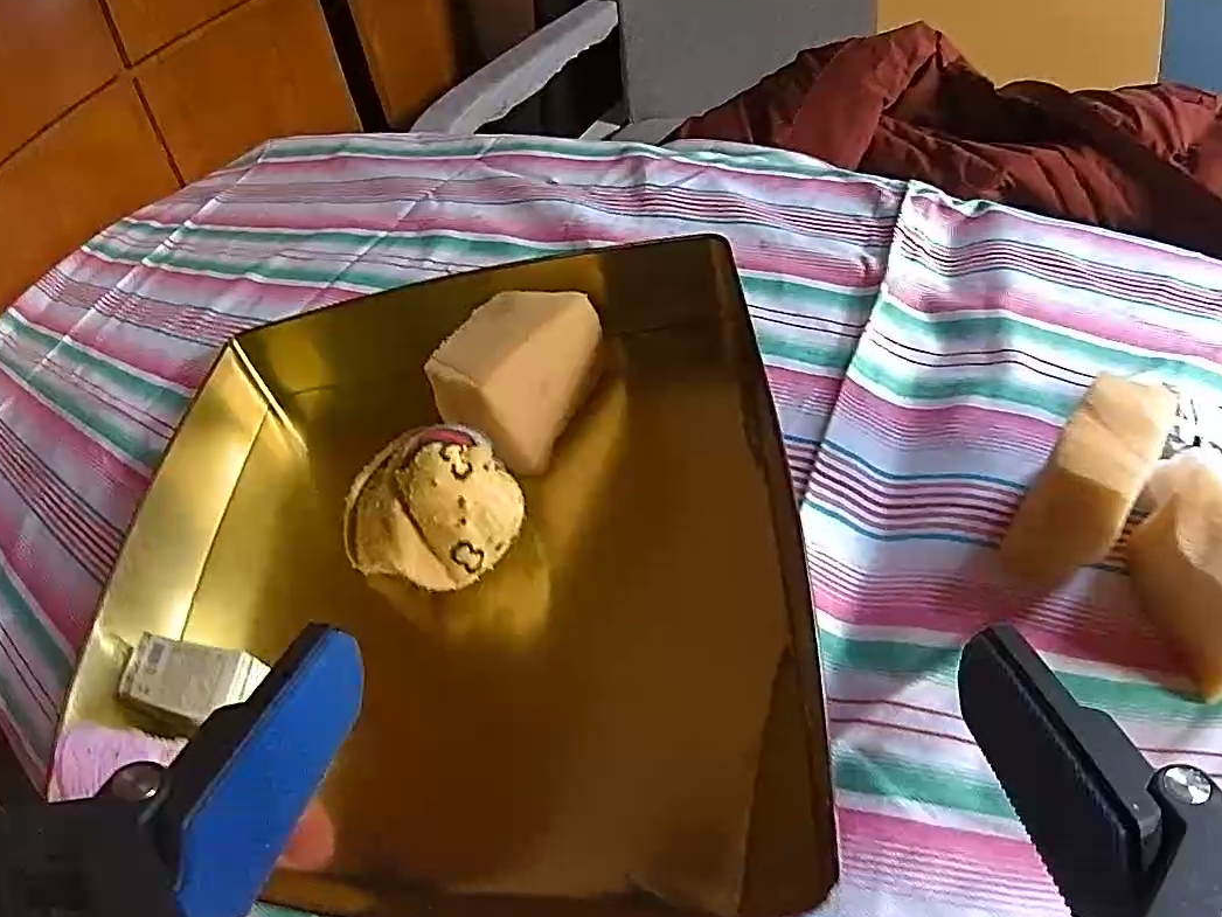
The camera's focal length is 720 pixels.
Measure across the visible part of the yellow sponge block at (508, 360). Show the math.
Physical size ≈ 6.7 cm
Edges: (454, 329), (583, 402)
Size in the image = sqrt((583 - 454)^2 + (402 - 329)^2) = 148 px
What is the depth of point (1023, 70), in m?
0.755
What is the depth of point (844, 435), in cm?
29.9
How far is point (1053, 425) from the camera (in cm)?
28.6
